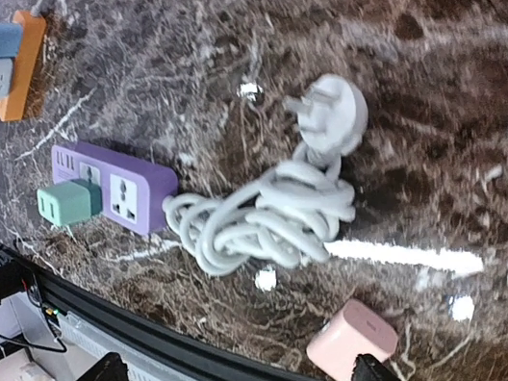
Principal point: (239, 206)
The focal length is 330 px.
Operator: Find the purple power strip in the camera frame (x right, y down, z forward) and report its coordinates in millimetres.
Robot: (-77, -16, 238)
